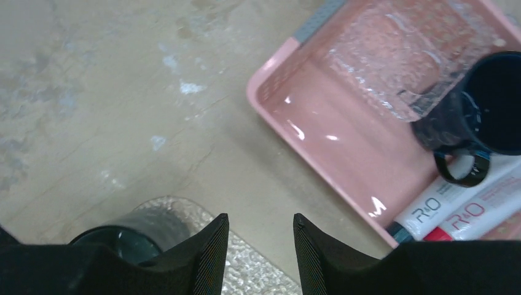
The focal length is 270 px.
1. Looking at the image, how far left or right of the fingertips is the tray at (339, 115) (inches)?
3.5 in right
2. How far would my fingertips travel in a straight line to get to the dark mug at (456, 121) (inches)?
7.7 in
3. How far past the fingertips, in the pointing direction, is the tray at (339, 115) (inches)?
6.5 in
